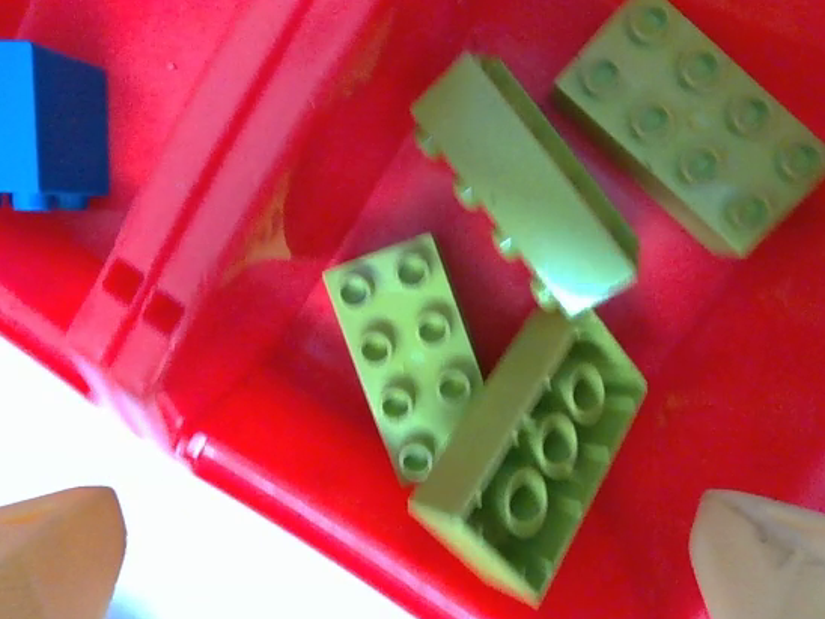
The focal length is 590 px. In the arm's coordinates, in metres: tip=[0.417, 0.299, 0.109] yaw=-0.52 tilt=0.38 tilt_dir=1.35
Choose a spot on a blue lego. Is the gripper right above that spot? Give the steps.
Blue lego: at (17, 118)
Going straight down, the gripper lands at: (436, 406)
Error right in the picture ≈ -0.110 m
Error up in the picture ≈ 0.077 m
Picture right, in the arm's axes = (cos(yaw), sin(yaw)) = (cos(-0.52), sin(-0.52)) = (0.868, -0.497)
Picture up, in the arm's axes = (-sin(yaw), cos(yaw)) = (0.497, 0.868)
Move = error right × picture right + error up × picture up = -0.110 × (0.868, -0.497) + 0.077 × (0.497, 0.868) = (-0.057, 0.122) m
New position = tip + move = (0.417, 0.299) + (-0.057, 0.122) = (0.360, 0.421) m
Length of the move = √((-0.057)² + 0.122²) = 0.135 m
Lined up (within 0.02 m)? 0.135 ≥ 0.02, so no
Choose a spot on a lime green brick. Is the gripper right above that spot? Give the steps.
Lime green brick: at (509, 491)
Going straight down, the gripper lands at: (436, 406)
Error right in the picture ≈ 0.018 m
Error up in the picture ≈ -0.014 m
Picture right, in the arm's axes = (cos(yaw), sin(yaw)) = (cos(-0.52), sin(-0.52)) = (0.868, -0.497)
Picture up, in the arm's axes = (-sin(yaw), cos(yaw)) = (0.497, 0.868)
Move = error right × picture right + error up × picture up = 0.018 × (0.868, -0.497) + (-0.014) × (0.497, 0.868) = (0.009, -0.021) m
New position = tip + move = (0.417, 0.299) + (0.009, -0.021) = (0.426, 0.278) m
Length of the move = √(0.009² + (-0.021)²) = 0.023 m
Lined up (within 0.02 m)? 0.023 ≥ 0.02, so no
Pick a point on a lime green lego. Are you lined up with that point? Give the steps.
Lime green lego: at (720, 152)
Going straight down, the gripper lands at: (436, 406)
Error right in the picture ≈ 0.068 m
Error up in the picture ≈ 0.066 m
Picture right, in the arm's axes = (cos(yaw), sin(yaw)) = (cos(-0.52), sin(-0.52)) = (0.868, -0.497)
Picture up, in the arm's axes = (-sin(yaw), cos(yaw)) = (0.497, 0.868)
Move = error right × picture right + error up × picture up = 0.068 × (0.868, -0.497) + 0.066 × (0.497, 0.868) = (0.092, 0.023) m
New position = tip + move = (0.417, 0.299) + (0.092, 0.023) = (0.509, 0.322) m
Length of the move = √(0.092² + 0.023²) = 0.095 m
Lined up (within 0.02 m)? 0.095 ≥ 0.02, so no
